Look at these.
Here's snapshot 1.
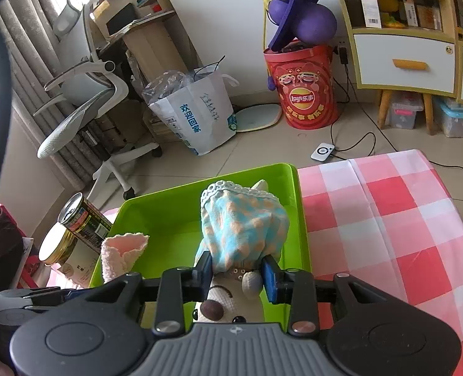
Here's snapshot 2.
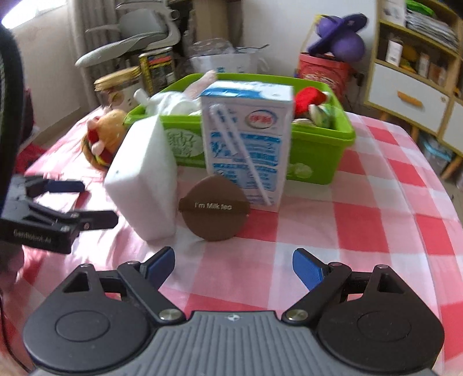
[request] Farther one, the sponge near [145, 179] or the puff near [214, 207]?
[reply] puff
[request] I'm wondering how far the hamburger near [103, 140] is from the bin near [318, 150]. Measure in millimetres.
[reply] 236
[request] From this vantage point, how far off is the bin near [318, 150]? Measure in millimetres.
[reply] 189
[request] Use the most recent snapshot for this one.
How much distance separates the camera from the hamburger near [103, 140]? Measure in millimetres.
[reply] 214
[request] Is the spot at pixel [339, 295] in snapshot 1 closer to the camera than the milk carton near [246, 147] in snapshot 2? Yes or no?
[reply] Yes
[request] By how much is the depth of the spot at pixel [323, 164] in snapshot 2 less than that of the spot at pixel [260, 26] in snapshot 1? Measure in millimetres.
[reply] 676
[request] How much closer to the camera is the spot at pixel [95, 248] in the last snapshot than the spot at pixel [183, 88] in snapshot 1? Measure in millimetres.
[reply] 742
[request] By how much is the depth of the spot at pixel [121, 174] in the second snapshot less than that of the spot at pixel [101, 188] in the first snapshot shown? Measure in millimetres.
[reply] 1037
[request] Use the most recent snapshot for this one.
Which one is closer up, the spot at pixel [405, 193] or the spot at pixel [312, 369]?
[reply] spot at pixel [312, 369]
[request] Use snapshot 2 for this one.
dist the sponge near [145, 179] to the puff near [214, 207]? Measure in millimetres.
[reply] 61
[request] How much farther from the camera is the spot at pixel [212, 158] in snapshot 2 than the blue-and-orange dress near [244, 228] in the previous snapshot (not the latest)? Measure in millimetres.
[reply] 50
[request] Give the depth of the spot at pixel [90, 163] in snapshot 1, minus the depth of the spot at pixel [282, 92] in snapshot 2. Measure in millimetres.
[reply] 1294
